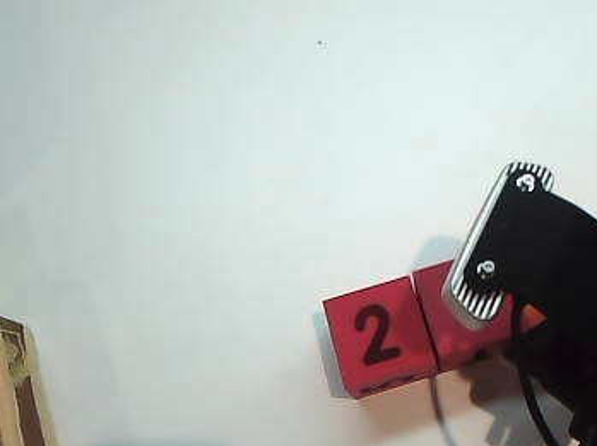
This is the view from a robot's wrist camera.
viewer distance to the surface at <235, 64> (millimeters) ... 550
d(the surface at <235, 64>, the surface at <264, 272>) (millimeters) ... 154
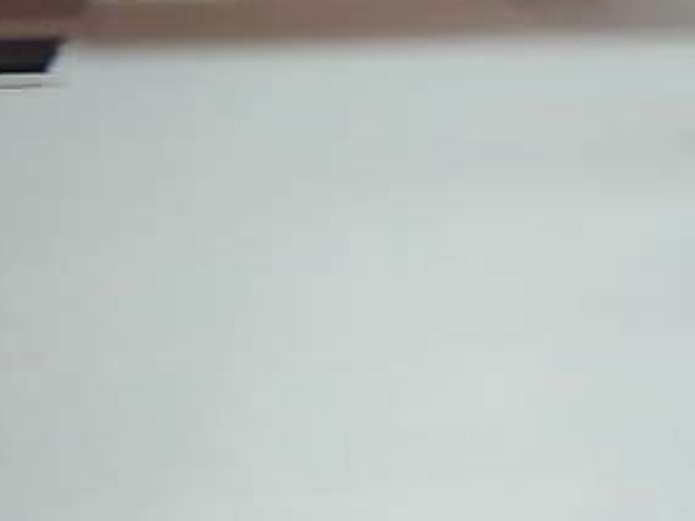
viewer distance to the surface at <626, 71> (millimeters) ... 600
d(the surface at <609, 230>, the surface at <15, 215>) (millimeters) ... 255
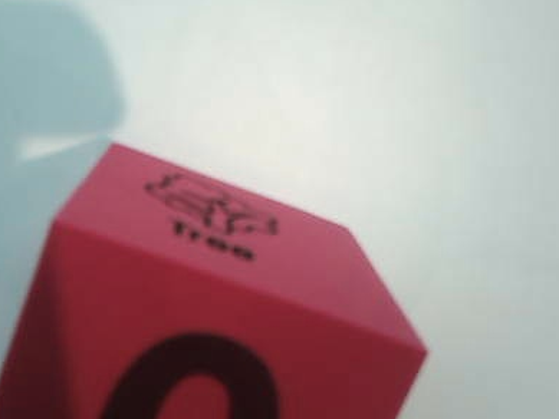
viewer distance to the surface at <98, 416> (millimeters) ... 81
d(the surface at <285, 134>, the surface at <98, 416>) (millimeters) ... 79
